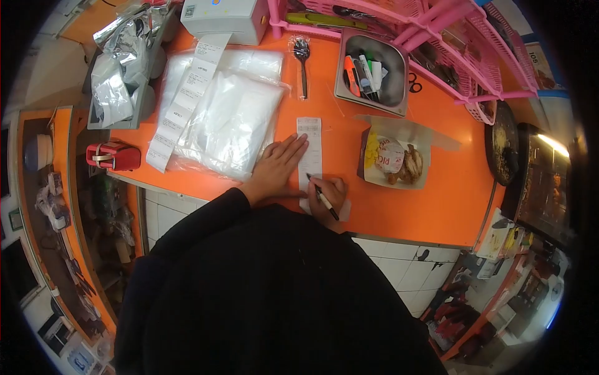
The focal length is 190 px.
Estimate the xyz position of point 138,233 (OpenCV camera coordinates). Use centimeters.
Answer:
(-126.1, 40.0, 122.8)

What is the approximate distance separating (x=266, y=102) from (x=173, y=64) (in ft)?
0.99

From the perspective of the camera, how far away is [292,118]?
428 mm

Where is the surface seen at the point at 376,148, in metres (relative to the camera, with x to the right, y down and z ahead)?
(0.211, -0.089, 0.413)

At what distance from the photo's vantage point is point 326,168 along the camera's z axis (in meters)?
0.45

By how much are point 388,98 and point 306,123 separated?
0.713 ft

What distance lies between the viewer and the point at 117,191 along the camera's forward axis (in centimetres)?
102.6

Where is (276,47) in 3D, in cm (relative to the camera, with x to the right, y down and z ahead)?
(-2.7, -33.7, 37.5)

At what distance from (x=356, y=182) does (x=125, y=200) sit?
1.69m

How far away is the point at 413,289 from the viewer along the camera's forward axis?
4.946 feet

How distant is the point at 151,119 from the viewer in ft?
1.34

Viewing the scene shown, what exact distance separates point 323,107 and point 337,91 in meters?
0.10

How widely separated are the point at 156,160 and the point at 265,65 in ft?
1.13

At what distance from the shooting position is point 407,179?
0.42 m

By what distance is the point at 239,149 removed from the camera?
39.8 cm

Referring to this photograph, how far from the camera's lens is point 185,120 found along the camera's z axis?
1.259 feet

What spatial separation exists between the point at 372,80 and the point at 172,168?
53.6 centimetres

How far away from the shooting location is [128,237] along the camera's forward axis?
104.2 centimetres
